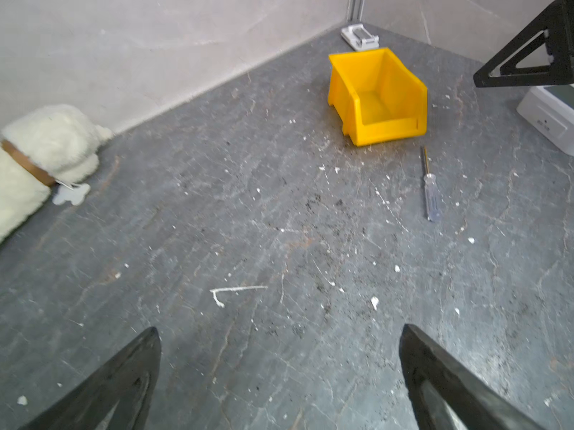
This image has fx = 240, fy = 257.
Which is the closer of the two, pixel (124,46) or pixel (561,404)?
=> pixel (561,404)
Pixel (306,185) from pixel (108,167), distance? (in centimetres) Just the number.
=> 35.6
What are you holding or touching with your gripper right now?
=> Nothing.
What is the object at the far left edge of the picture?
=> It is a white plush toy with a brown band around it.
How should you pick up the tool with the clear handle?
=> Grip it by the handle.
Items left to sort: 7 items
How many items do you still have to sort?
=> I have 7 items left to sort.
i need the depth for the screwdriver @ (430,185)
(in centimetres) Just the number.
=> 38.2
